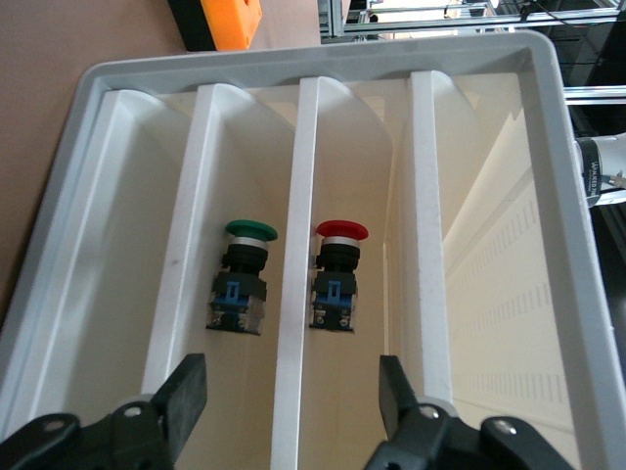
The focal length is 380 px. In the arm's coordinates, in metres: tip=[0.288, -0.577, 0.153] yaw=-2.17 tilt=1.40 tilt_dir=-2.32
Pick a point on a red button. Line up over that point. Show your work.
Red button: at (337, 279)
Spot straight below the gripper: (11, 357)
Gap right in the picture ≈ 0.108 m
Gap up in the picture ≈ 0.011 m
Picture right, in the arm's axes = (cos(yaw), sin(yaw)) = (cos(-2.17), sin(-2.17)) = (-0.564, -0.826)
Picture up, in the arm's axes = (-sin(yaw), cos(yaw)) = (0.826, -0.564)
Move = gap right * picture right + gap up * picture up = 0.108 * (-0.564, -0.826) + 0.011 * (0.826, -0.564) = (-0.052, -0.095) m
Goal = tip + move = (0.288, -0.577) + (-0.052, -0.095) = (0.236, -0.672) m
Length of the move = sqrt((-0.052)^2 + (-0.095)^2) = 0.108 m
Already lined up (within 0.02 m)? 0.108 >= 0.02, so no
